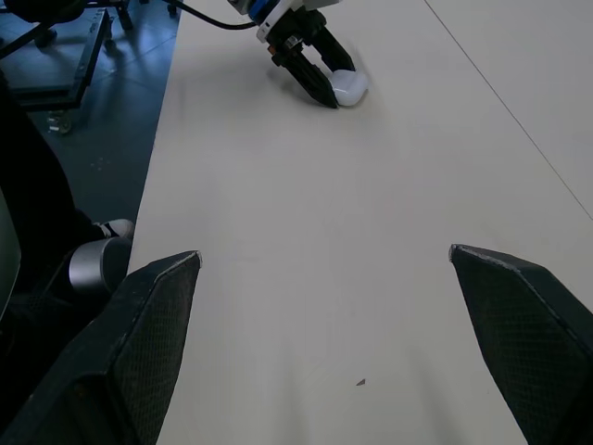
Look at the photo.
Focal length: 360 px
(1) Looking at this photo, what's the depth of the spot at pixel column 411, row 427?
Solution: About 207 millimetres.
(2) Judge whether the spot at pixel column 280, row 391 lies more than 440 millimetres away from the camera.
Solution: No
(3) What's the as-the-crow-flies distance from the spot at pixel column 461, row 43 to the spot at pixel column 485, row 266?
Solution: About 484 millimetres.
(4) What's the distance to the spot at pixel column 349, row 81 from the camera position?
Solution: That's 393 millimetres.
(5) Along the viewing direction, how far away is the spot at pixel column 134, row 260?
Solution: About 286 millimetres from the camera.
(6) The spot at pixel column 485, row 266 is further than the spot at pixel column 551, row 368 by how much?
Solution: The spot at pixel column 485, row 266 sits 23 millimetres further back.
